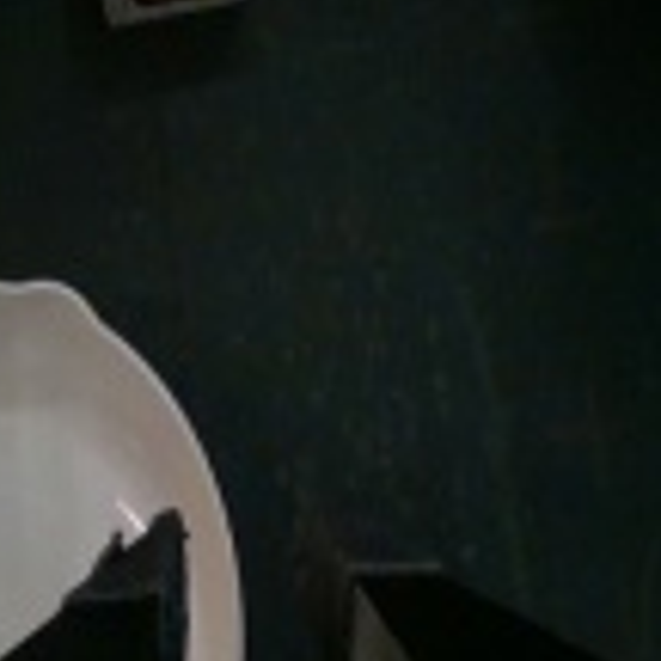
**Question:** So how far is point [431, 407] from point [370, 168]?
[1] 49 millimetres
[2] 25 millimetres
[3] 196 millimetres
[4] 98 millimetres
**Answer:** 1

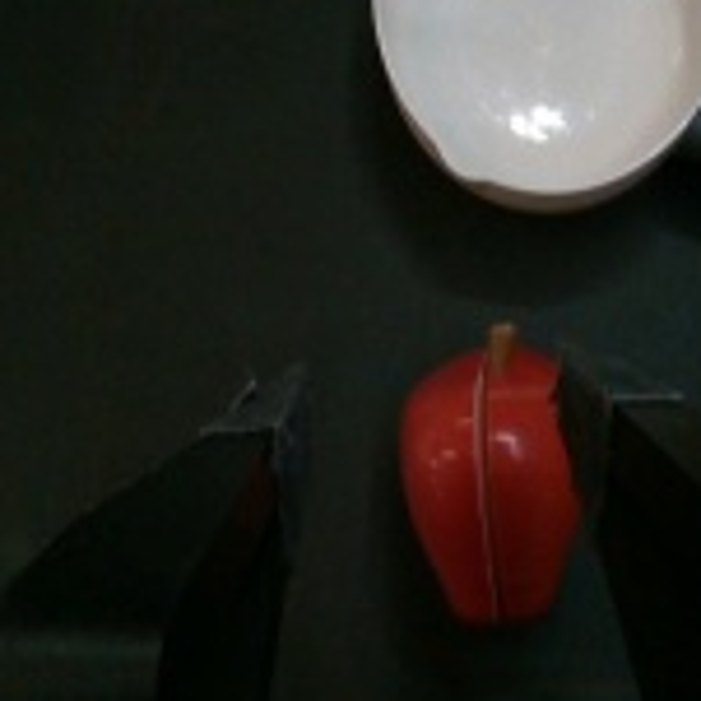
**Question:** So how far is point [127, 197] from point [345, 429]?
[1] 56 millimetres
[2] 117 millimetres
[3] 26 millimetres
**Answer:** 2

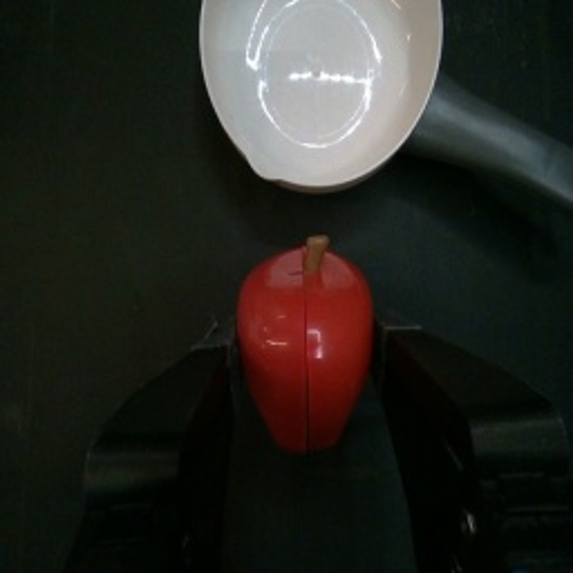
**Question:** So how far is point [556, 386] from point [260, 556]?
[1] 158 millimetres
[2] 223 millimetres
[3] 445 millimetres
[4] 315 millimetres
**Answer:** 1

